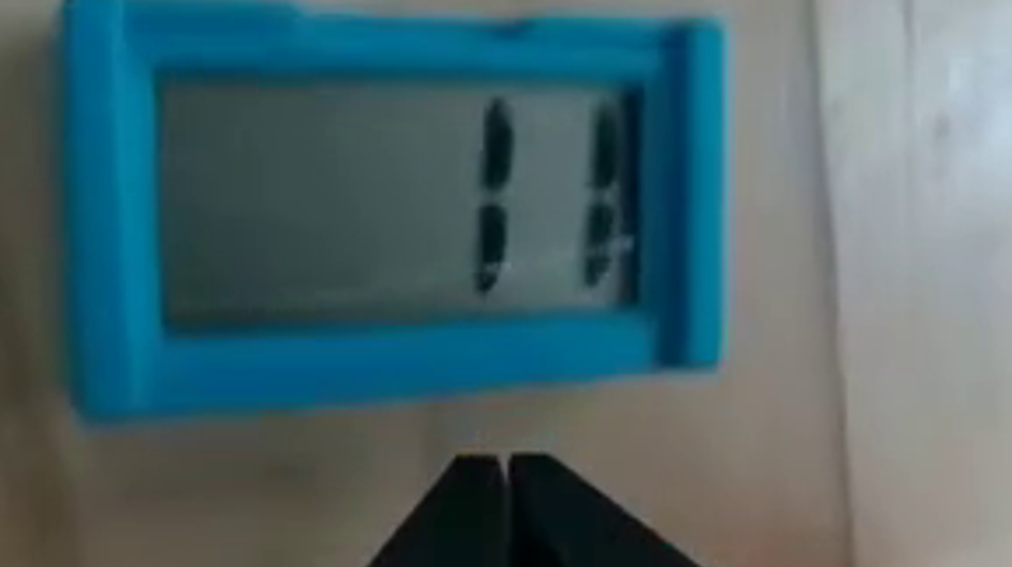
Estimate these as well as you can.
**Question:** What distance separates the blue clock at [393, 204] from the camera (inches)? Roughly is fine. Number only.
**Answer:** 4

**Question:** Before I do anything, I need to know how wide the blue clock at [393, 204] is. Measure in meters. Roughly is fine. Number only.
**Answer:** 0.03

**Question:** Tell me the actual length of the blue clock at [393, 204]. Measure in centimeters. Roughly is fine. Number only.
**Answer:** 6

